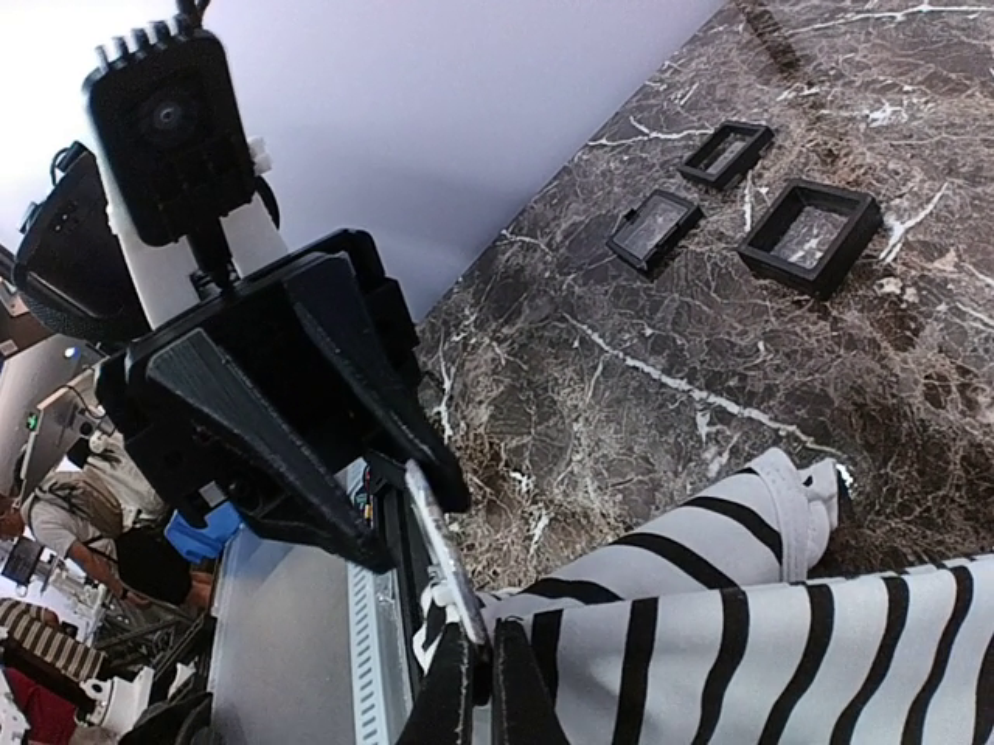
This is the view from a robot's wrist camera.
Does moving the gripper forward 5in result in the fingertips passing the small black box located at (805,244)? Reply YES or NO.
NO

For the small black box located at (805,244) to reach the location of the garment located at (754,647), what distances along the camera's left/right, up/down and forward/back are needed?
left by 5.0in, down by 6.0in and back by 6.5in

